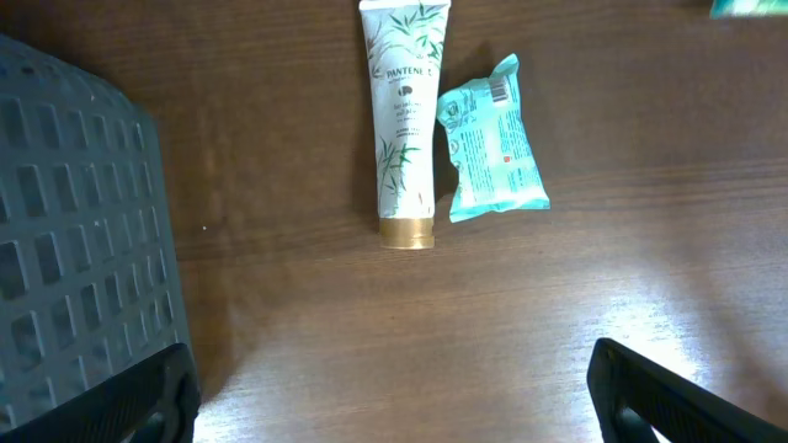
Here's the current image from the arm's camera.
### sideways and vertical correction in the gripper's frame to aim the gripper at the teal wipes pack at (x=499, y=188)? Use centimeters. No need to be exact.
right by 9 cm; down by 5 cm

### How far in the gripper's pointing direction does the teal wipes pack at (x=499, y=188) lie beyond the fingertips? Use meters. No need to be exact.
0.24 m

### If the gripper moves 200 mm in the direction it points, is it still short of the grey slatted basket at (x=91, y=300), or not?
no

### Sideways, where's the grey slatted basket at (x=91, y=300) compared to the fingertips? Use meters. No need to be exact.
left by 0.19 m

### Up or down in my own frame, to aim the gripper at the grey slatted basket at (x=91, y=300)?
down

